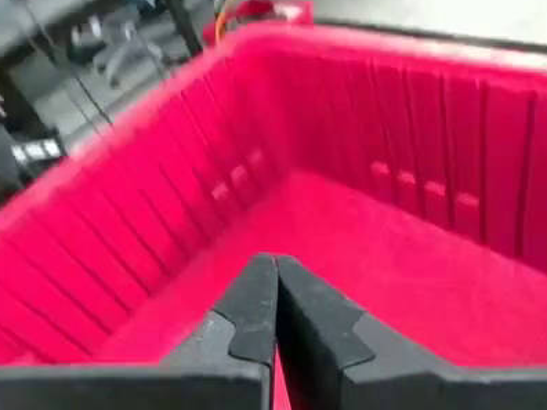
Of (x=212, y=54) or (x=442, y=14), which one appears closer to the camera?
(x=212, y=54)

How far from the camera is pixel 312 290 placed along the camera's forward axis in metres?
0.09

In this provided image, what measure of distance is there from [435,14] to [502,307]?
2.27m

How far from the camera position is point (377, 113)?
430mm

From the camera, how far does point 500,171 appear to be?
0.38m

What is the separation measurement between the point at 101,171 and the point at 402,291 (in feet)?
1.04

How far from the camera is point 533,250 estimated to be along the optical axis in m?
0.41

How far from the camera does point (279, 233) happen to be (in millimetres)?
546

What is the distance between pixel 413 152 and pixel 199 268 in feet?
0.92

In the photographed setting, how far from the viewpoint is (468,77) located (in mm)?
343

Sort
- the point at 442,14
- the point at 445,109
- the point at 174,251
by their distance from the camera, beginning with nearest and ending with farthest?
the point at 445,109 → the point at 174,251 → the point at 442,14

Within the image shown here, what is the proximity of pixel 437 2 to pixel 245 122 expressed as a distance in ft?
7.45

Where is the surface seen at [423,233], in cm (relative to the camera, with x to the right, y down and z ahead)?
(15.5, 3.0, 48.3)

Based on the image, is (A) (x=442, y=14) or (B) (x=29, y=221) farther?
(A) (x=442, y=14)

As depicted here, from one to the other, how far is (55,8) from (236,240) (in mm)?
667

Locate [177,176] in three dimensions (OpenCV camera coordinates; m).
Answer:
(-0.110, -0.033, 0.501)

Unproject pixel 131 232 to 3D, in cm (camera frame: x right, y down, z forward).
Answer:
(-15.7, 3.0, 48.1)

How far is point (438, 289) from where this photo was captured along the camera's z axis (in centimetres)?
43.7

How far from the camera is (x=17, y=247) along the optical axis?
396 millimetres

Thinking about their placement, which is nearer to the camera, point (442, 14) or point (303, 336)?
point (303, 336)

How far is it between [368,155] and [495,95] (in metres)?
0.17

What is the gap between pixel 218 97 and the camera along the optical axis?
503 mm

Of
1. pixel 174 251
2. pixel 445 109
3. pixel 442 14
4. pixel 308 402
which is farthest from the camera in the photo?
pixel 442 14
